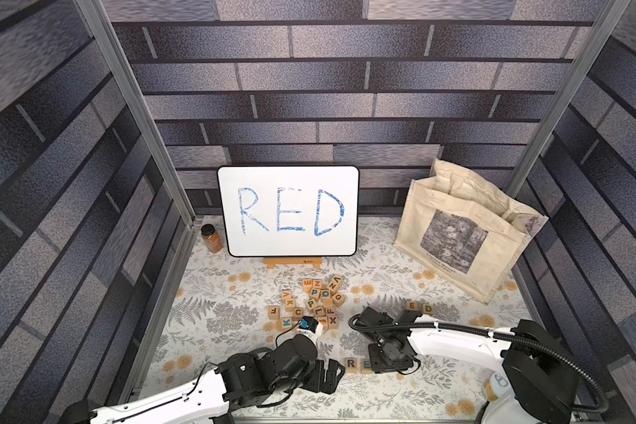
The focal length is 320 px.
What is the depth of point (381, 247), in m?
1.141
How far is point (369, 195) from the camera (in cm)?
120.9
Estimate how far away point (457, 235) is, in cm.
94.7
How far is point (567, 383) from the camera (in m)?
0.462
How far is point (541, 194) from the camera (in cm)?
102.0
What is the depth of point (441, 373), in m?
0.866
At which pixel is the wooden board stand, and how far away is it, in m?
(316, 262), 1.058 m
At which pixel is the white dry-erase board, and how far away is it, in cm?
(270, 210), 98.4 cm
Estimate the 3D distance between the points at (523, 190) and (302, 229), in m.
0.787
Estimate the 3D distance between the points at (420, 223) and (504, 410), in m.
0.556
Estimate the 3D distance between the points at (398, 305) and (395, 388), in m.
0.249
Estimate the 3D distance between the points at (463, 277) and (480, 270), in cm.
6.6
